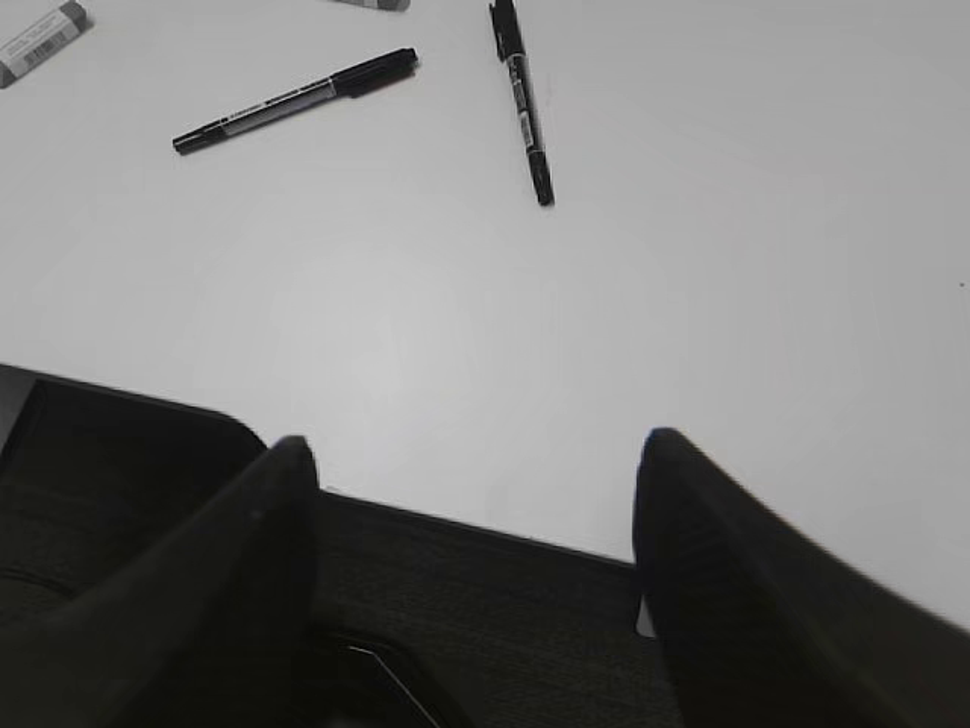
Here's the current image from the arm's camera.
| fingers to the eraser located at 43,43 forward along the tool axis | 0.360 m. |
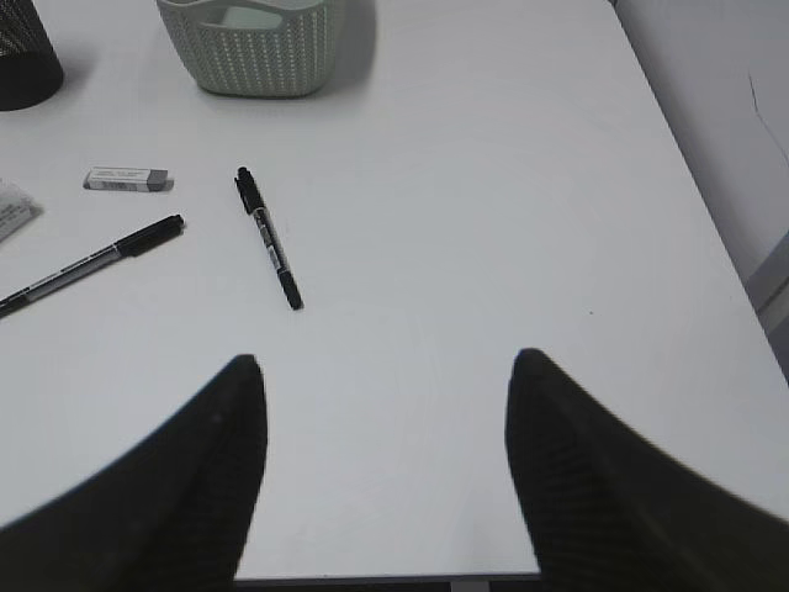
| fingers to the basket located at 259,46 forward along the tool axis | 0.415 m. |
